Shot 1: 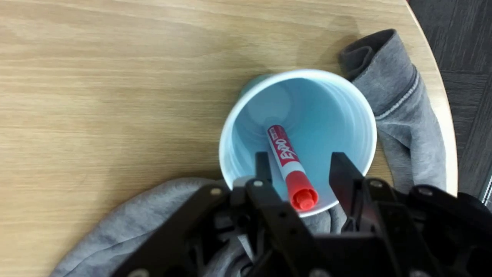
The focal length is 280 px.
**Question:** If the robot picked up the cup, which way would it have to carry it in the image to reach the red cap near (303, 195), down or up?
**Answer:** down

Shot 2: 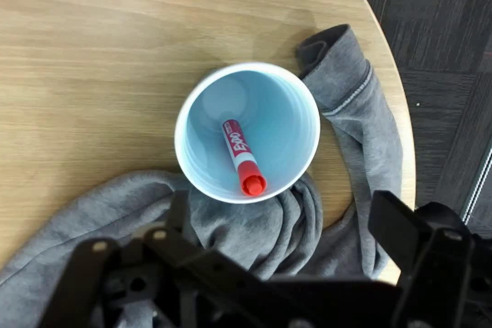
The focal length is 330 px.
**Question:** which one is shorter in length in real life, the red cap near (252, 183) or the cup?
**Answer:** the red cap

